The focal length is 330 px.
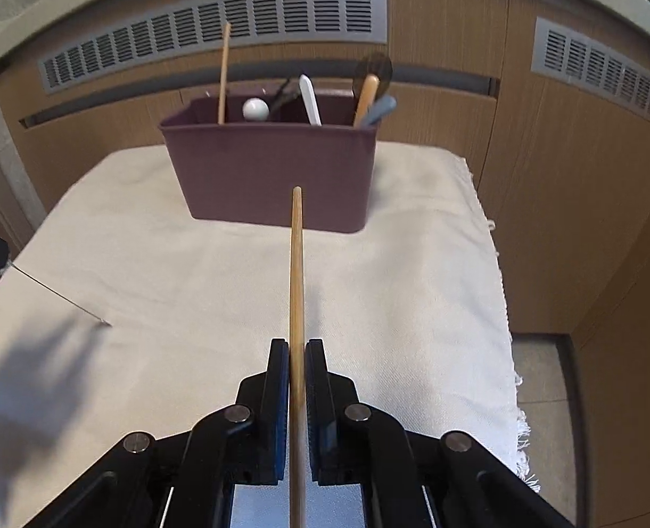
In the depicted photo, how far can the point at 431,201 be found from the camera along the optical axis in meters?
0.311

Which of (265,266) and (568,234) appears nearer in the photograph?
(265,266)

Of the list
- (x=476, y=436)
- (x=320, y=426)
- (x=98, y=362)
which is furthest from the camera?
(x=98, y=362)

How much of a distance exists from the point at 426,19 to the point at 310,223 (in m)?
0.286

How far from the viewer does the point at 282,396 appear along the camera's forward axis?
0.282ft

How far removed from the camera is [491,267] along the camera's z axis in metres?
0.262

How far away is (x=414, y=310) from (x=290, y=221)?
0.138 metres

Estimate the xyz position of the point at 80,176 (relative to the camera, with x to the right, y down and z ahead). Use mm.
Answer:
(-498, -183, 520)

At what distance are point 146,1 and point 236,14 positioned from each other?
13.9cm

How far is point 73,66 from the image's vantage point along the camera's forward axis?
1.146ft

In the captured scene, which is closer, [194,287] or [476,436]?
[476,436]

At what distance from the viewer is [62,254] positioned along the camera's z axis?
284mm

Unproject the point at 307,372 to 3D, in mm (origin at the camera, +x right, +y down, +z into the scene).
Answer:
(-5, 35, 102)

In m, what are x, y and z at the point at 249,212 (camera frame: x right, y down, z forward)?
(-0.069, -0.048, 0.295)

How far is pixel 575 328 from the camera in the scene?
25.57 inches

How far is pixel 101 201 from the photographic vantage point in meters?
0.350

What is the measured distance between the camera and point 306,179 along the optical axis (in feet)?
0.851

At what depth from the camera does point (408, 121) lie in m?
0.397

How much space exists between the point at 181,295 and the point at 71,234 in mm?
205

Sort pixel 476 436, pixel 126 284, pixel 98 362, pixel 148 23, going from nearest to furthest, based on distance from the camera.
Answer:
pixel 476 436 < pixel 98 362 < pixel 126 284 < pixel 148 23

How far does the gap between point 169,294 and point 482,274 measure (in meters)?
0.260

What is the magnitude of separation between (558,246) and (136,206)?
671 millimetres

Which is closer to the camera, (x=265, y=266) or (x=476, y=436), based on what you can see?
(x=476, y=436)
